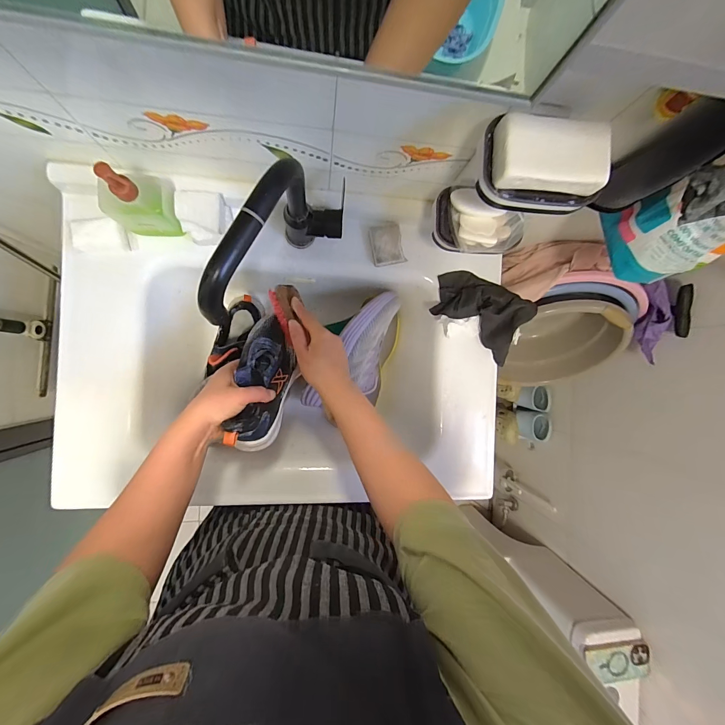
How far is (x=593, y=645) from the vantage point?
0.77m

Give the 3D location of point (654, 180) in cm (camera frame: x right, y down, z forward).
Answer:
(33.4, -20.8, 37.6)

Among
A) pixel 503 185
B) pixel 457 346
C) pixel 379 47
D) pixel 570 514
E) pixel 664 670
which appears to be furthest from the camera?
pixel 570 514

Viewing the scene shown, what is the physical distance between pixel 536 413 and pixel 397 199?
3.088 feet

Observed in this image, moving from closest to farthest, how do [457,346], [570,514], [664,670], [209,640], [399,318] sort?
1. [209,640]
2. [457,346]
3. [399,318]
4. [664,670]
5. [570,514]

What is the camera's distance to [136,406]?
0.52m

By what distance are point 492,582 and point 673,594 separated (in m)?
0.86

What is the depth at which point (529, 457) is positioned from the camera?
122.4 cm

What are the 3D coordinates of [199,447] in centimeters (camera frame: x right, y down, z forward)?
(-19.6, 10.3, 39.6)

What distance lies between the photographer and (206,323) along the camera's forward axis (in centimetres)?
61.9

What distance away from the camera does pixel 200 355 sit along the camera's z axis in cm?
61.5

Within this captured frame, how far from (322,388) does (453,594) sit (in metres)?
0.27

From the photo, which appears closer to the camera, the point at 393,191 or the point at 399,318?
the point at 393,191

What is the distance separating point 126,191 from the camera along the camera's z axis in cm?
40.8

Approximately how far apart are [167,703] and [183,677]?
0.01 meters

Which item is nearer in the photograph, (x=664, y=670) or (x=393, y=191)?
(x=393, y=191)

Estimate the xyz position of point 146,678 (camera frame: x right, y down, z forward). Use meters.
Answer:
(-0.128, 0.188, 0.195)

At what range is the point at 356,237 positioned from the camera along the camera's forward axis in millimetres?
566

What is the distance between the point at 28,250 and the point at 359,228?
744mm

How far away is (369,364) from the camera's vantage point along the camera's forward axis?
60.1 cm

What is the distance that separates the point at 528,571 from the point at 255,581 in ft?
3.98

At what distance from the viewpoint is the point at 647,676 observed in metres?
0.78
